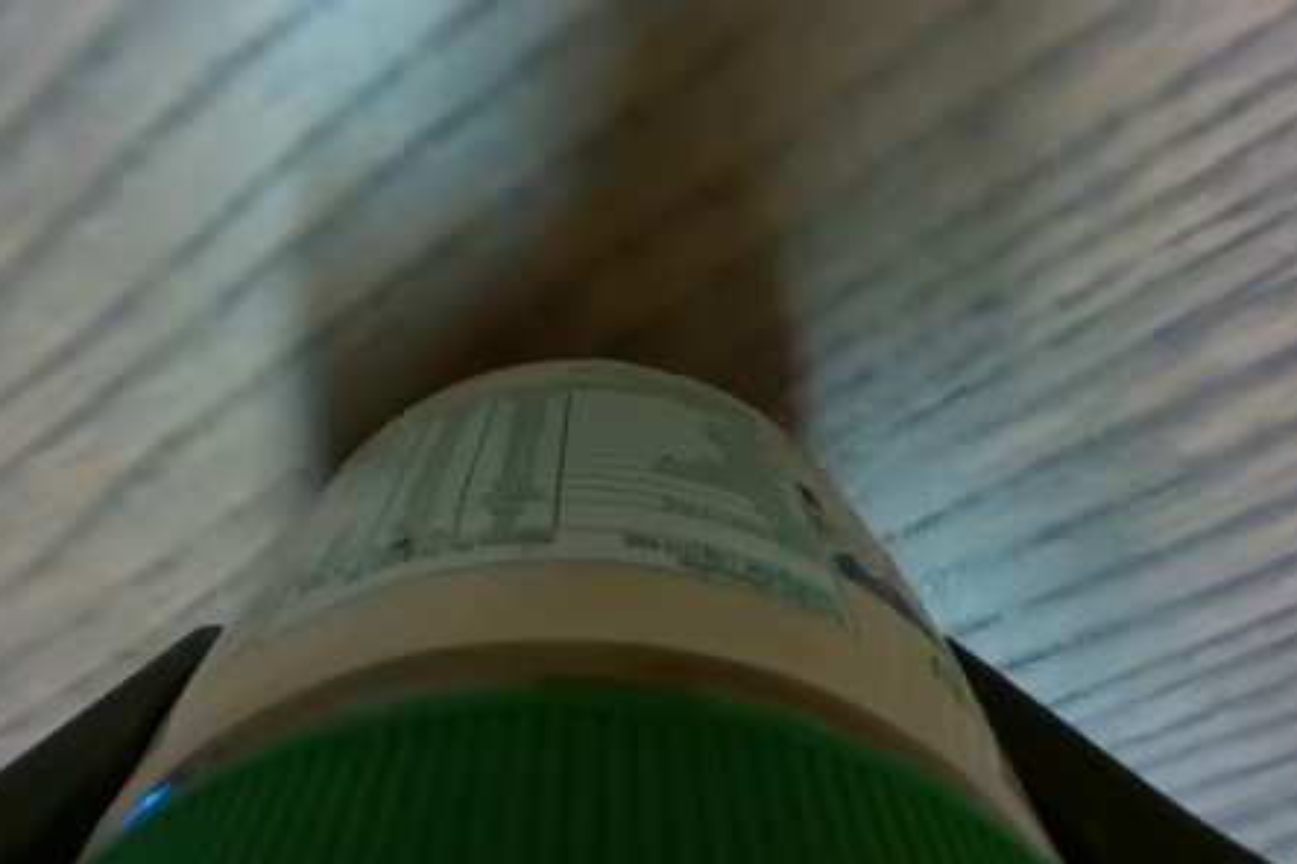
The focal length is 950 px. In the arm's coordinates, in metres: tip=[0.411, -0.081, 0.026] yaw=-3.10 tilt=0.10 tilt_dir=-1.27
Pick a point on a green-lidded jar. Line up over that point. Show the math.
Green-lidded jar: at (581, 657)
Spot straight below the gripper: (589, 528)
Error right in the image ≈ 0.001 m
Error up in the image ≈ 0.026 m, after correcting for the viewing angle (in raw pixels, the point is below the landing spot)
Image right, in the arm's axes = (cos(yaw), sin(yaw)) = (cos(-3.10), sin(-3.10)) = (-0.999, -0.042)
Image up, in the arm's axes = (-sin(yaw), cos(yaw)) = (0.042, -0.999)
Move = error right × image right + error up × image up = 0.001 × (-0.999, -0.042) + 0.026 × (0.042, -0.999) = (0.000, -0.026) m
New position = tip + move = (0.411, -0.081) + (0.000, -0.026) = (0.411, -0.107) m
Length of the move = √(0.000² + (-0.026)²) = 0.026 m
Lined up before the move (within 0.02 m)? 0.026 ≥ 0.02, so no
